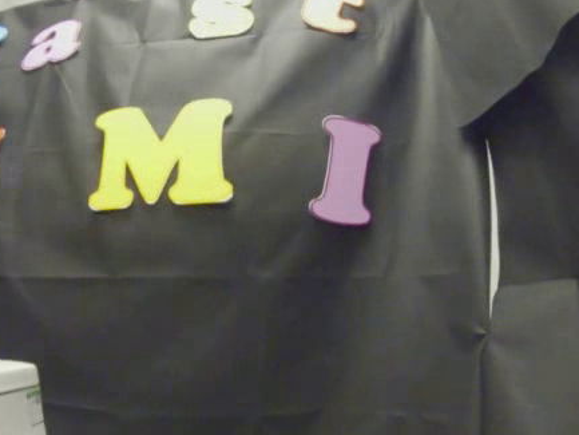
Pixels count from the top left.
So how far away from us is point (407, 408) in this picture? Measure in centimeters. A rough figure will do. -> 92 centimeters
Compute the depth of point (560, 106) in camera coordinates. Measure in centimeters. A rough figure will do. -> 67 centimeters
distance camera point (54, 8)
Measure in centimeters. A rough figure will do. -> 128 centimeters
Please tell me the depth of point (345, 246) as seen from the camera. Measure in centimeters. A rough figure will do. -> 106 centimeters
What's the 3D distance point (415, 149) to point (407, 408)? Measure in centimeters. A rough figure will do. -> 74 centimeters
Length of the straight line joining point (345, 246) and point (384, 321)? Measure in centimeters. A rough figure will do. -> 23 centimeters
What is the depth value of point (384, 321)? Measure in centimeters. A rough figure will do. -> 99 centimeters
